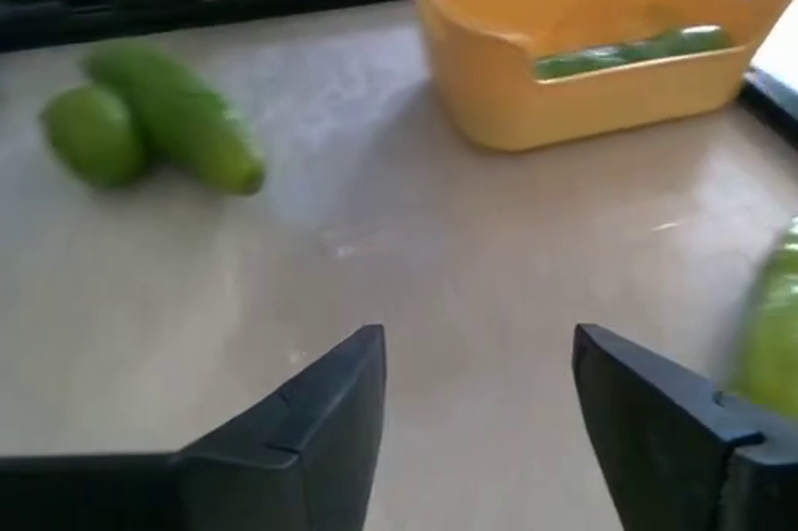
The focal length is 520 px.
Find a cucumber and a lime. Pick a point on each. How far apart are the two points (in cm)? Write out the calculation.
Cucumber: at (190, 121), depth: about 26.0 cm
Lime: at (86, 118), depth: about 26.1 cm
Difference across the image: about 5.4 cm
Depth difference = 26.1 - 26.0 = 0.1 cm
Total distance = sqrt(difference across the image^2 + depth difference^2) = sqrt(5.4^2 + 0.1^2) = 5.4 cm
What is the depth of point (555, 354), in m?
0.219
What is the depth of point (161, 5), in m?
0.394
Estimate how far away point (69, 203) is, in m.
0.279
